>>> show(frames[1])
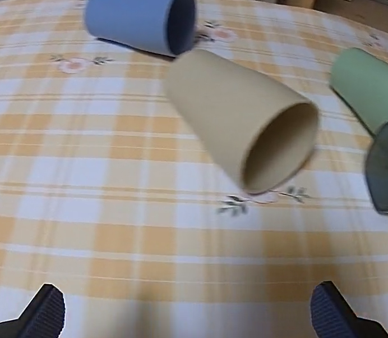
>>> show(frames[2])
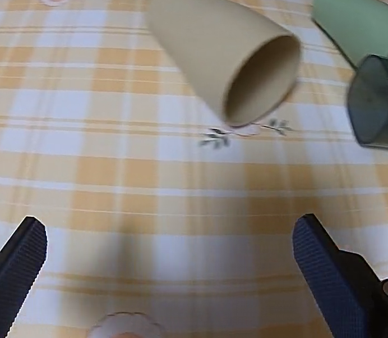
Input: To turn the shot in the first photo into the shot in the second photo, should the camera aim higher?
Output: No
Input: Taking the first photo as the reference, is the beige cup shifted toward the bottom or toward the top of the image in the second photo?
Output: Toward the top
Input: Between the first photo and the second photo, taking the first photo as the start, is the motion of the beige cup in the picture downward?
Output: No
